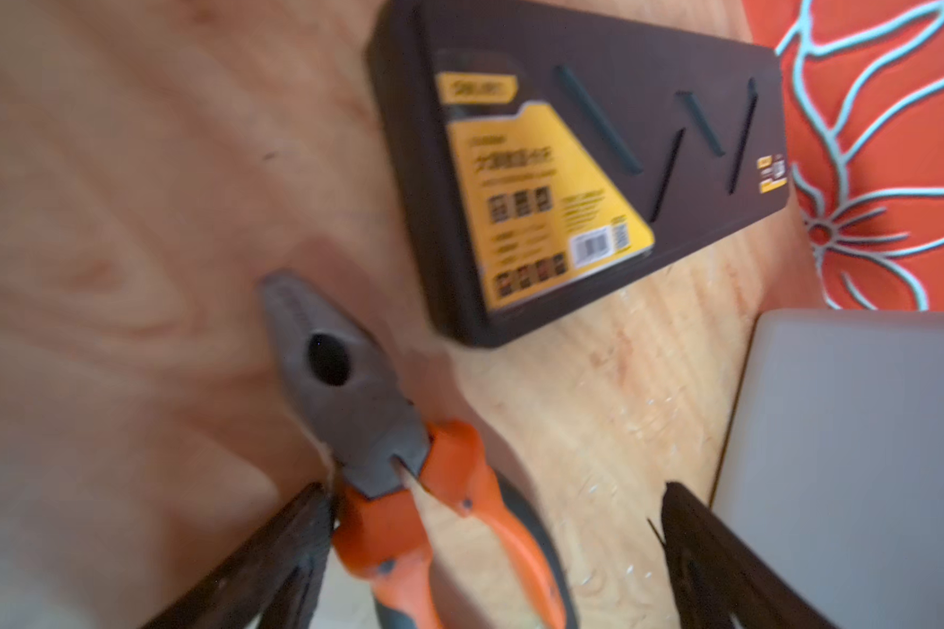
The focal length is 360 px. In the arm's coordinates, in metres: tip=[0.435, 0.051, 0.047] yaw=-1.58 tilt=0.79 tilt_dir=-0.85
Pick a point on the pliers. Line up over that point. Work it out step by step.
Pliers: at (364, 408)
Where the gripper would land: (476, 486)
Offset right in the picture ≈ -0.031 m
Offset up in the picture ≈ 0.025 m
Picture right, in the arm's axes = (cos(yaw), sin(yaw)) = (cos(-1.58), sin(-1.58)) = (-0.009, -1.000)
Picture up, in the arm's axes = (-sin(yaw), cos(yaw)) = (1.000, -0.009)
Move = offset right × picture right + offset up × picture up = -0.031 × (-0.009, -1.000) + 0.025 × (1.000, -0.009) = (0.025, 0.031) m
Target = tip + move = (0.435, 0.051) + (0.025, 0.031) = (0.460, 0.082) m
Distance to move = √(0.025² + 0.031²) = 0.040 m
Lined up before moving (within 0.02 m)? 0.040 ≥ 0.02, so no
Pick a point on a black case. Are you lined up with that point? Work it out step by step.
Black case: at (559, 168)
Where the gripper would land: (476, 486)
Offset right in the picture ≈ 0.024 m
Offset up in the picture ≈ 0.087 m
Picture right, in the arm's axes = (cos(yaw), sin(yaw)) = (cos(-1.58), sin(-1.58)) = (-0.009, -1.000)
Picture up, in the arm's axes = (-sin(yaw), cos(yaw)) = (1.000, -0.009)
Move = offset right × picture right + offset up × picture up = 0.024 × (-0.009, -1.000) + 0.087 × (1.000, -0.009) = (0.087, -0.025) m
Target = tip + move = (0.435, 0.051) + (0.087, -0.025) = (0.522, 0.026) m
Distance to move = √(0.087² + (-0.025)²) = 0.091 m
Lined up (within 0.02 m)? 0.091 ≥ 0.02, so no
